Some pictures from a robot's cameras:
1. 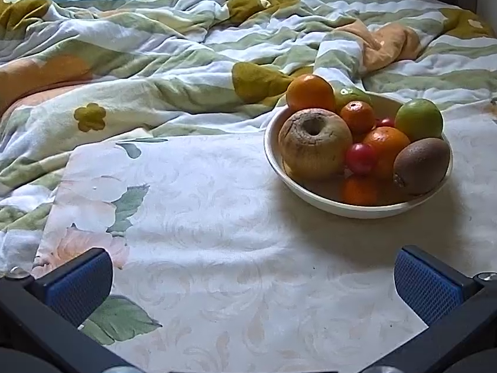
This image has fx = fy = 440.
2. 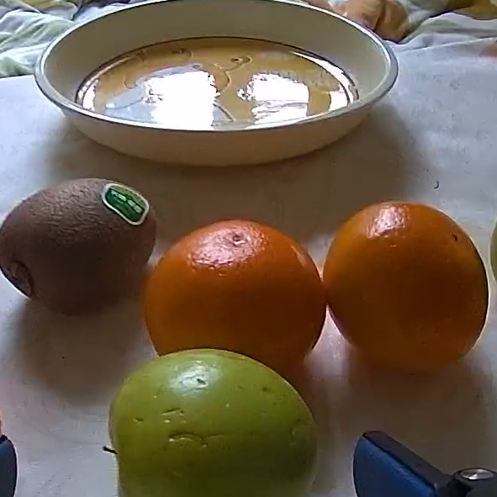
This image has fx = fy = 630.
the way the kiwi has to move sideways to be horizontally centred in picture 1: left.
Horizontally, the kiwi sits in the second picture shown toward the left.
